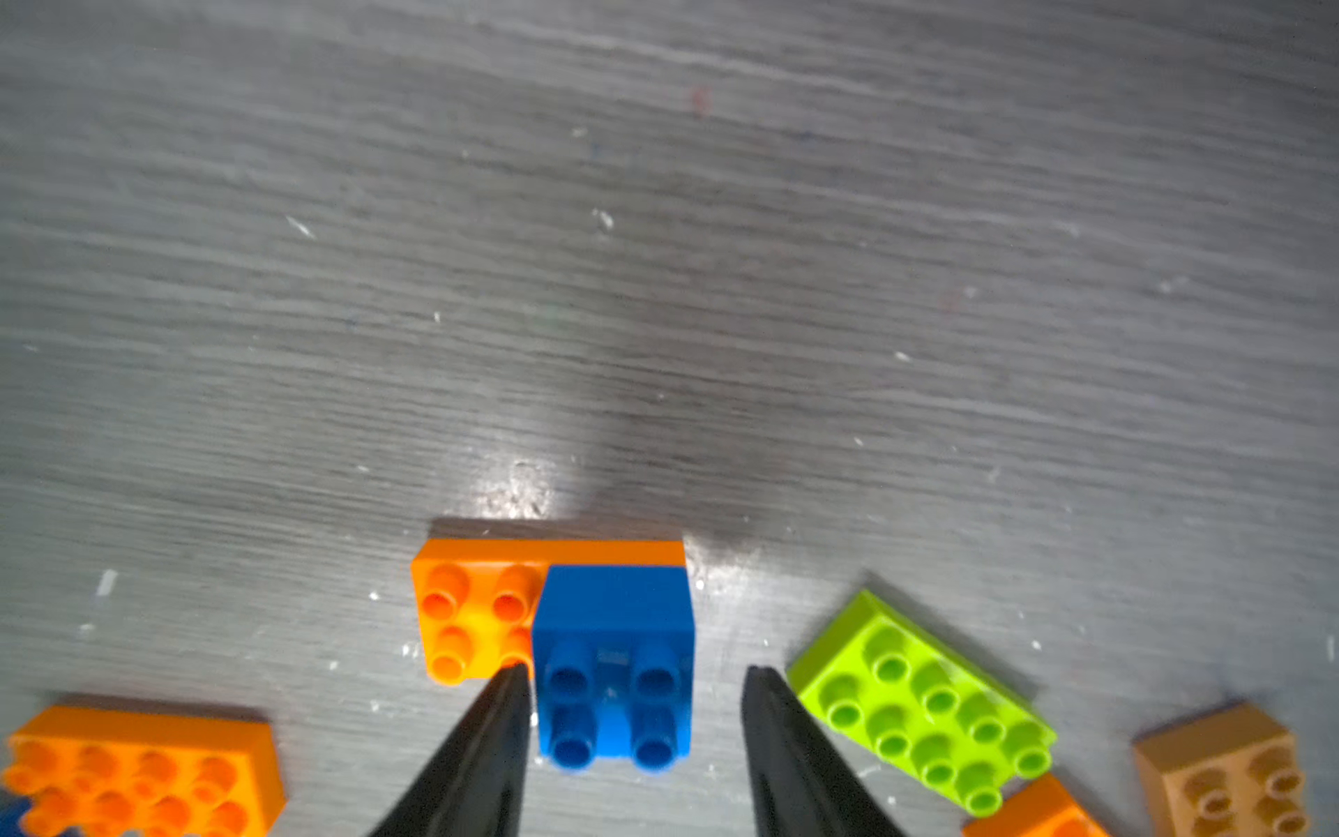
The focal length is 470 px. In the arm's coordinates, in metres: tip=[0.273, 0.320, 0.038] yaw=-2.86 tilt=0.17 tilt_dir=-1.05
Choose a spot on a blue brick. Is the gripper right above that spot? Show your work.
Blue brick: pixel (616, 653)
Going straight down, the gripper lands at: (653, 688)
Gap right in the picture ≈ -0.007 m
Gap up in the picture ≈ 0.012 m
Picture right, in the arm's axes = (cos(yaw), sin(yaw)) = (cos(-2.86), sin(-2.86)) = (-0.961, -0.278)
Picture up, in the arm's axes = (-sin(yaw), cos(yaw)) = (0.278, -0.961)
Move = gap right × picture right + gap up × picture up = -0.007 × (-0.961, -0.278) + 0.012 × (0.278, -0.961) = (0.010, -0.010) m
New position = tip + move = (0.273, 0.320) + (0.010, -0.010) = (0.283, 0.310) m
Distance to move = √(0.010² + (-0.010)²) = 0.014 m
Lined up (within 0.02 m)? 0.014 < 0.02, so yes
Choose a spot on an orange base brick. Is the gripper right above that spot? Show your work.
Orange base brick: pixel (471, 616)
Going straight down, the gripper lands at: (653, 688)
Gap right in the picture ≈ -0.043 m
Gap up in the picture ≈ 0.004 m
Picture right, in the arm's axes = (cos(yaw), sin(yaw)) = (cos(-2.86), sin(-2.86)) = (-0.961, -0.278)
Picture up, in the arm's axes = (-sin(yaw), cos(yaw)) = (0.278, -0.961)
Move = gap right × picture right + gap up × picture up = -0.043 × (-0.961, -0.278) + 0.004 × (0.278, -0.961) = (0.042, 0.008) m
New position = tip + move = (0.273, 0.320) + (0.042, 0.008) = (0.315, 0.328) m
Distance to move = √(0.042² + 0.008²) = 0.043 m
Lined up (within 0.02 m)? 0.043 ≥ 0.02, so no
